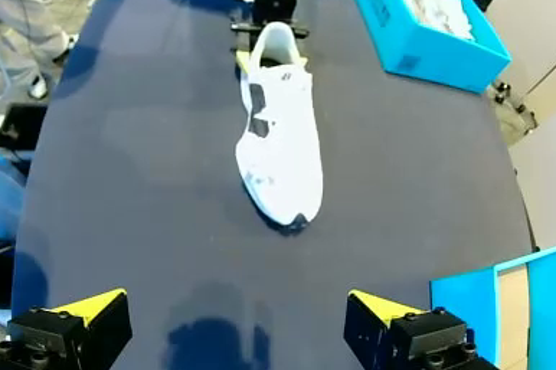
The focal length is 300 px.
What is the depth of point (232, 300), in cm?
37.5
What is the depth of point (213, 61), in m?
0.514
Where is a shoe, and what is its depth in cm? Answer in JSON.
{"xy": [278, 154], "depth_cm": 37.5}
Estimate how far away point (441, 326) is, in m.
0.069
